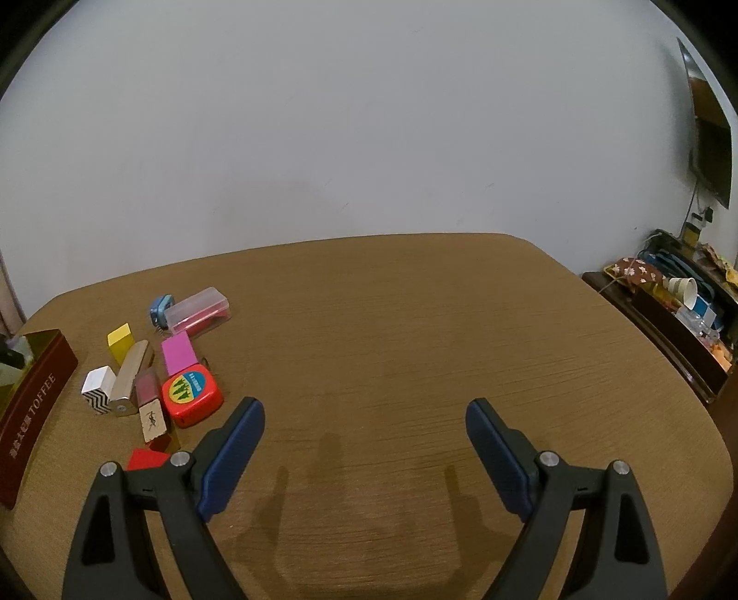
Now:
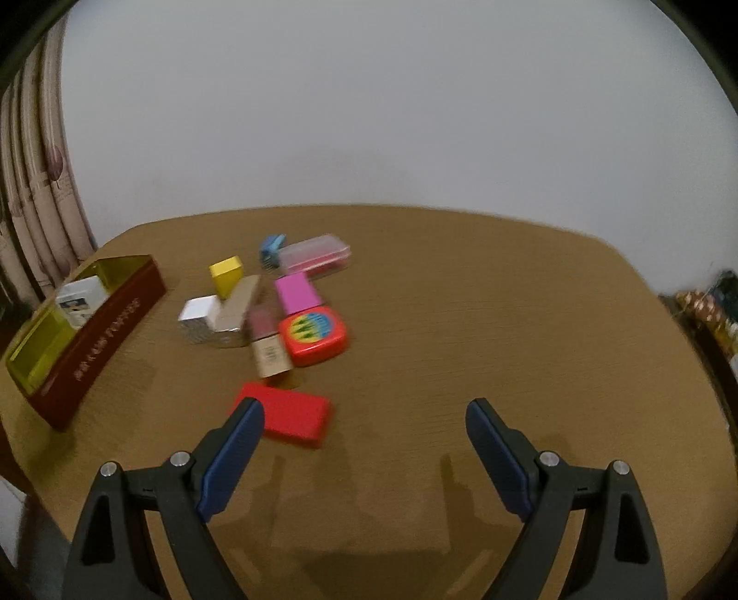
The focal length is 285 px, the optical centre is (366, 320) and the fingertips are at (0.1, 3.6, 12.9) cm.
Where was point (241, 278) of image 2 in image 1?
[133, 344]
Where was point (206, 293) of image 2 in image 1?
[102, 364]
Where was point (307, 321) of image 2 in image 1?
[184, 382]
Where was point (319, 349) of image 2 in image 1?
[192, 408]
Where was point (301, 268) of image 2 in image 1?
[183, 327]
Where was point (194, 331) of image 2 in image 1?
[96, 402]
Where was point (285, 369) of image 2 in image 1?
[161, 433]
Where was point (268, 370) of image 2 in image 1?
[149, 436]
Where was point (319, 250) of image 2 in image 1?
[199, 306]
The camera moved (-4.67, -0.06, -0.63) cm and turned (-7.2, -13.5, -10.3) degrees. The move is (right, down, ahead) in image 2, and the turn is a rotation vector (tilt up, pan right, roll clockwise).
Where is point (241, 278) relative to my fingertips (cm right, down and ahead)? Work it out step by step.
Same point in image 1: (133, 344)
Lens distortion: too large to triangulate
Estimated depth ~ 25.5 cm
Right of the camera ~ -12.0 cm
Down from the camera ~ -4.0 cm
Offset = (right, down, depth) - fingertips = (-12.0, -4.0, 25.5) - (0.1, 3.6, 12.9) = (-12.1, -7.6, 12.6) cm
Between the fingers? no
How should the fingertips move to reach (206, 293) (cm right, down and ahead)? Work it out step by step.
Same point in image 1: (102, 364)
Lens distortion: too large to triangulate
Estimated depth ~ 28.4 cm
Right of the camera ~ -18.0 cm
Down from the camera ~ -3.0 cm
Offset = (right, down, depth) - fingertips = (-18.0, -3.0, 28.4) - (0.1, 3.6, 12.9) = (-18.1, -6.6, 15.5) cm
Between the fingers? no
